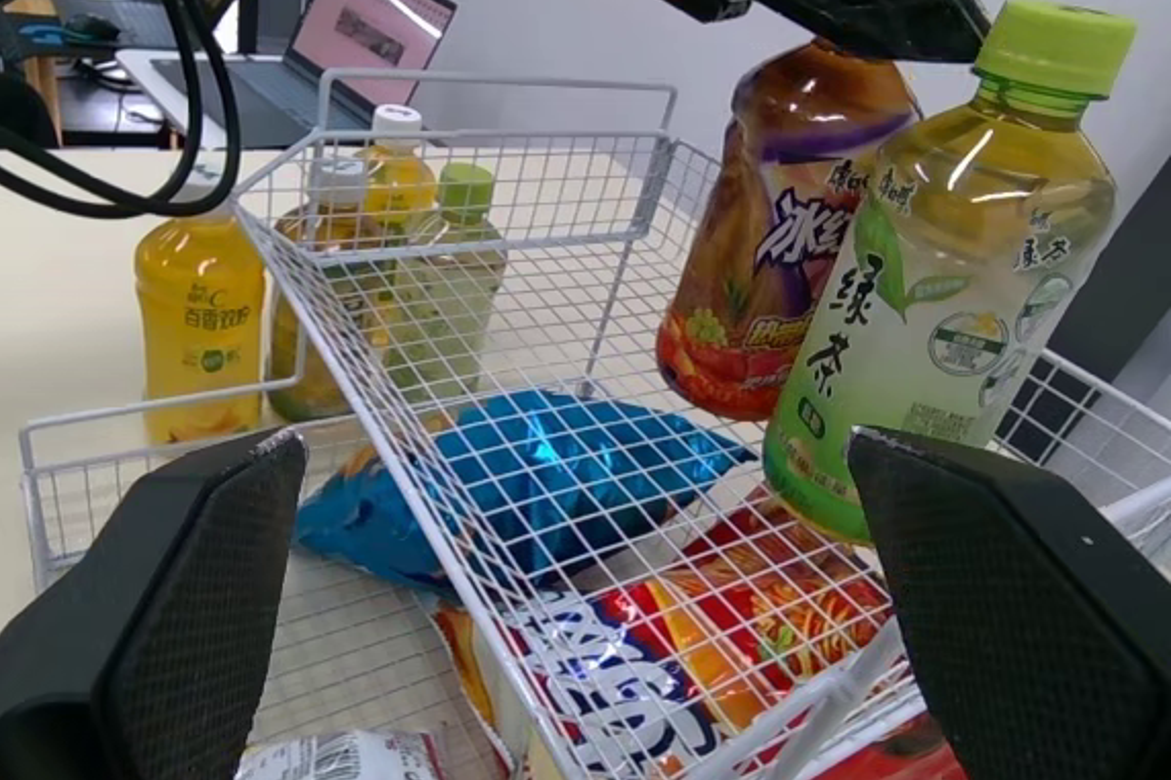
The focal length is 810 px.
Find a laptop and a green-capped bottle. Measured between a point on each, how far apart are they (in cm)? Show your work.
Laptop: at (367, 17), depth ≈ 119.1 cm
Green-capped bottle: at (981, 226), depth ≈ 18.3 cm
Offset in the image plane ≈ 60.2 cm
Depth offset = 119.1 - 18.3 = 100.8 cm
Distance = √(offset in the image plane² + depth offset²) = √(60.2² + 100.8²) = 117.4 cm
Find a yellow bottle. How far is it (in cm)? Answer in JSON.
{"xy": [199, 271], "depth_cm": 35.4}
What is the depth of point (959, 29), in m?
0.195
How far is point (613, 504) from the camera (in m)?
0.328
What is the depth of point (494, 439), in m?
0.320
